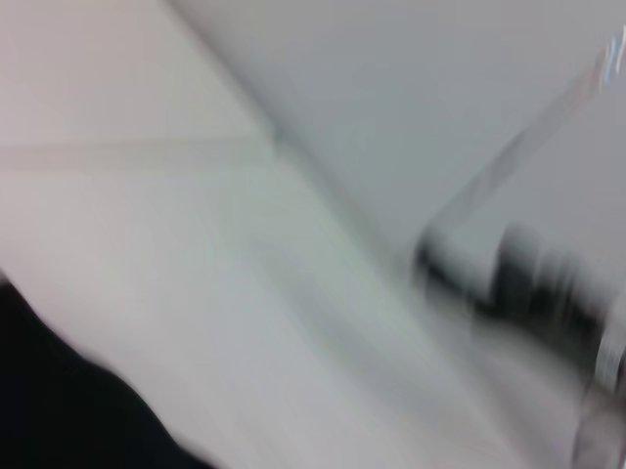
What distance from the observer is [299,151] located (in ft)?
2.564

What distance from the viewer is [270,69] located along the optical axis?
2.548 feet

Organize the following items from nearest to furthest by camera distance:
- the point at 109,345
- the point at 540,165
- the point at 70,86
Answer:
the point at 109,345, the point at 70,86, the point at 540,165

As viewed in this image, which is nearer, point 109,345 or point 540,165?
point 109,345

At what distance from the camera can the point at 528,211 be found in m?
0.681

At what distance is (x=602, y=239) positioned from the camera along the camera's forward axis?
65.7 centimetres

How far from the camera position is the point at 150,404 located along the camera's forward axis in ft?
1.180

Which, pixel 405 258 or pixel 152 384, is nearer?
pixel 152 384

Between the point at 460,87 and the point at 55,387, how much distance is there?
21.35 inches

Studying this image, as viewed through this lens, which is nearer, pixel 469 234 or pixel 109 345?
pixel 109 345

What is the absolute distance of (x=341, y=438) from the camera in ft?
1.624

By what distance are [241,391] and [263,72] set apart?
480 mm

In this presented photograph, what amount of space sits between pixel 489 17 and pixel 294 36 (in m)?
0.235

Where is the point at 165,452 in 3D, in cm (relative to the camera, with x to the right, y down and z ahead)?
(-8.1, 12.3, 34.4)

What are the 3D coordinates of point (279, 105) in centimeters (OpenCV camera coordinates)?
(-3.6, -17.5, 78.2)

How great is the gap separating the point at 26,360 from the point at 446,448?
0.442 meters

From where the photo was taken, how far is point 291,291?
1.951 feet

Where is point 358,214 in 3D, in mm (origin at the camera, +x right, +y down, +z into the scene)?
(67, -31, 762)

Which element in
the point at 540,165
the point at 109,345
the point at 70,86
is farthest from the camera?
the point at 540,165

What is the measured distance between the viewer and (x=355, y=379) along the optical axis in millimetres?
573

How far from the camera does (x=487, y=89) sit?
26.62 inches

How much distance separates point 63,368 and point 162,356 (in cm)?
7.4

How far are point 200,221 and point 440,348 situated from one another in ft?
1.187
